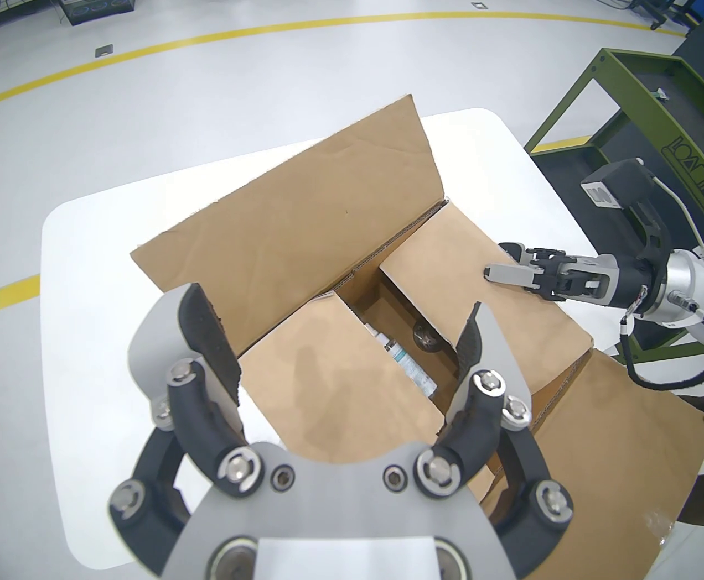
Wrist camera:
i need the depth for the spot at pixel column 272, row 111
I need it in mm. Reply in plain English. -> The spot at pixel column 272, row 111 appears at a camera distance of 1416 mm.
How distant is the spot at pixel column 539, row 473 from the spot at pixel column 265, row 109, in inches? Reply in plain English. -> The spot at pixel column 539, row 473 lies at a distance from the spot at pixel column 265, row 109 of about 70.3 in.
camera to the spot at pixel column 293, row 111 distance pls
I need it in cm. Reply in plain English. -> The camera sees the spot at pixel column 293, row 111 at a depth of 143.6 cm.
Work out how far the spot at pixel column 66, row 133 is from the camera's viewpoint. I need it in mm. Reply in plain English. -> The distance between the lens and the spot at pixel column 66, row 133 is 1204 mm.
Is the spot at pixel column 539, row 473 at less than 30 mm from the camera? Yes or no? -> No.
